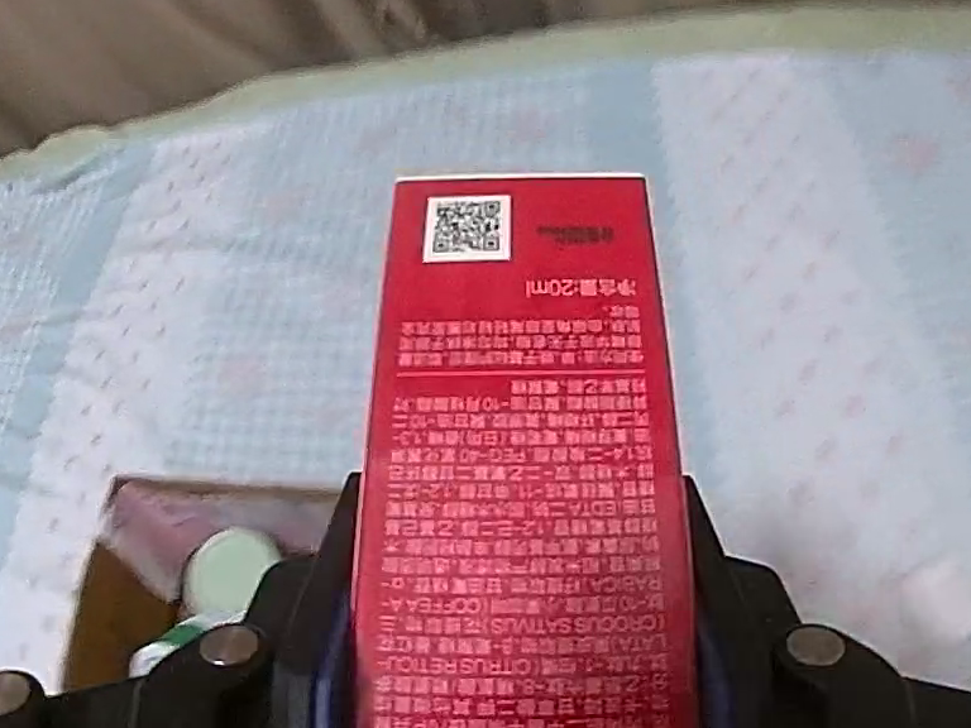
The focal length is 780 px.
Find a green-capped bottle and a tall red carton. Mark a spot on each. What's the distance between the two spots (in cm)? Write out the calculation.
Green-capped bottle: at (233, 566), depth ~ 46.5 cm
Tall red carton: at (524, 526), depth ~ 9.1 cm
Gap in the image plane ~ 23.8 cm
Depth gap = 46.5 - 9.1 = 37.4 cm
Total distance = sqrt(gap in the image plane**2 + depth gap**2) = sqrt(23.8**2 + 37.4**2) = 44.3 cm
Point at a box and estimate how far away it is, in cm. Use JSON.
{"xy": [110, 589], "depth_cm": 43.9}
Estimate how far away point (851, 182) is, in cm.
58.4
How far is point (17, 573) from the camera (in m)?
0.534
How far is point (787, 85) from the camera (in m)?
0.669
